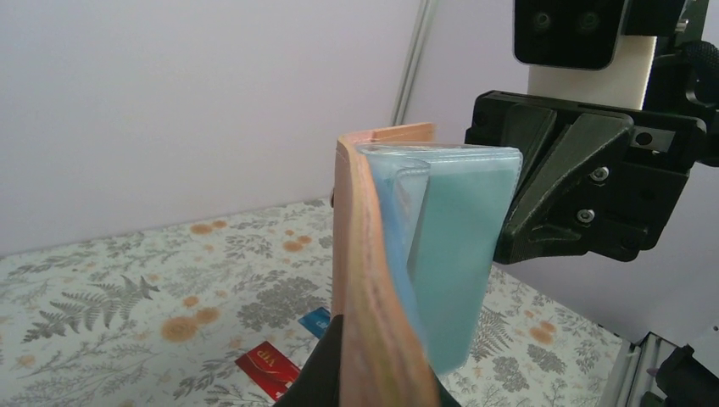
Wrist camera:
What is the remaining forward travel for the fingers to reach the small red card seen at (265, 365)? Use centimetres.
26.2 centimetres
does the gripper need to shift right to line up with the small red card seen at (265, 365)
no
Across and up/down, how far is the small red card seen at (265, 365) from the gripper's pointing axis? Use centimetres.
left by 12.7 centimetres / down by 31.3 centimetres
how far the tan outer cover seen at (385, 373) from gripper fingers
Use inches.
1.2 inches
